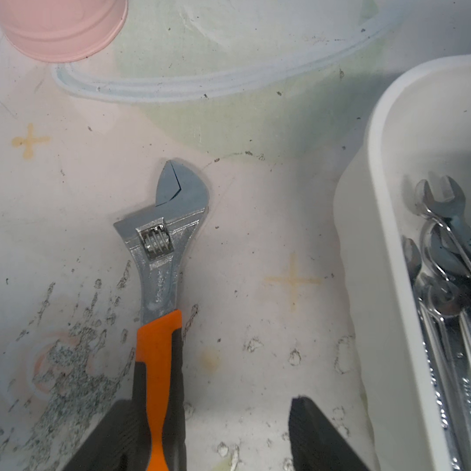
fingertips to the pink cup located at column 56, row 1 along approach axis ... 148 millimetres
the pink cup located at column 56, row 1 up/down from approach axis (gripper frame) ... up 125 millimetres
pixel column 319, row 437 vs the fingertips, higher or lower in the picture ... lower
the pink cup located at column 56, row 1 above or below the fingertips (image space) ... above
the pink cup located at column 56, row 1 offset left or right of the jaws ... left 90 millimetres
